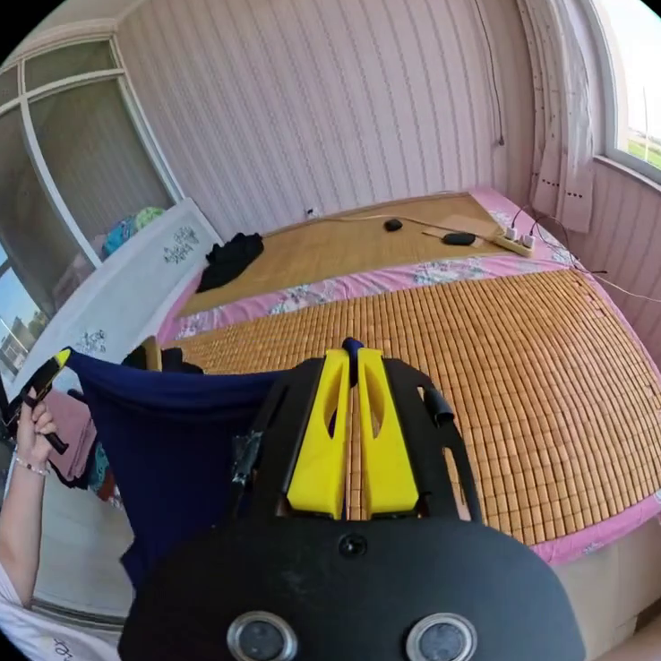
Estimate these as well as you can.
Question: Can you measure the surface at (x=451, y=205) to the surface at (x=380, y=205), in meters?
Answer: approx 0.527 meters

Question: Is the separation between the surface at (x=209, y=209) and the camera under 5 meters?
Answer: yep

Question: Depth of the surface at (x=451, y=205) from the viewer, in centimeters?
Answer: 144.2 centimeters, roughly.

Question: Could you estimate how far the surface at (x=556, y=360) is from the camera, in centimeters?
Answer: Depth: 55.6 centimeters.

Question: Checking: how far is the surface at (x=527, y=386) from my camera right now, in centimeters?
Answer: Depth: 54.7 centimeters.

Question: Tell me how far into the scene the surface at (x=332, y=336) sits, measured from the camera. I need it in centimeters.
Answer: 92.9 centimeters, roughly.

